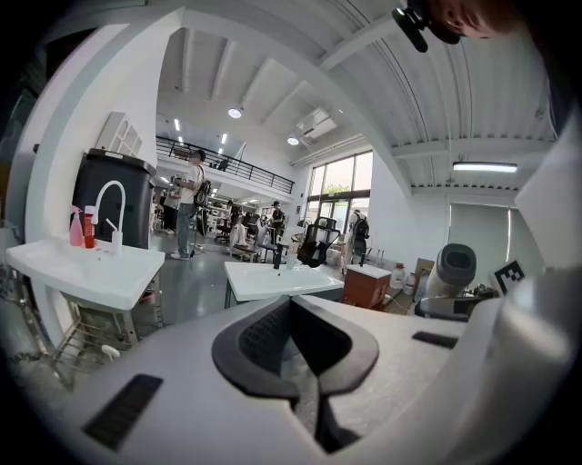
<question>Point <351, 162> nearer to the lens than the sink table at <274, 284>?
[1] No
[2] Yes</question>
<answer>[1] No</answer>
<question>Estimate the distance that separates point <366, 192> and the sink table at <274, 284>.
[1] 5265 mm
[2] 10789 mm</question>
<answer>[1] 5265 mm</answer>
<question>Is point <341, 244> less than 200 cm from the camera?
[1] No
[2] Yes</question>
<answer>[1] No</answer>
